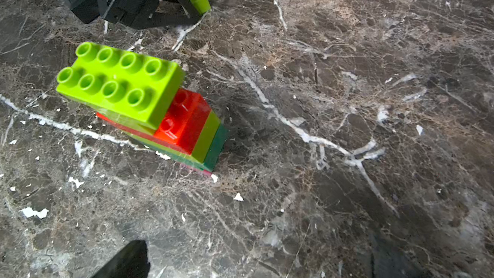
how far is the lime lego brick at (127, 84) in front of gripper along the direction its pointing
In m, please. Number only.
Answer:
0.054
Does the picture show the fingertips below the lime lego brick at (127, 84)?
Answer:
Yes
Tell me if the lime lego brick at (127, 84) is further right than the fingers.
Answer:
No
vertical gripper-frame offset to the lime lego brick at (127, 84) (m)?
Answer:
up: 0.040
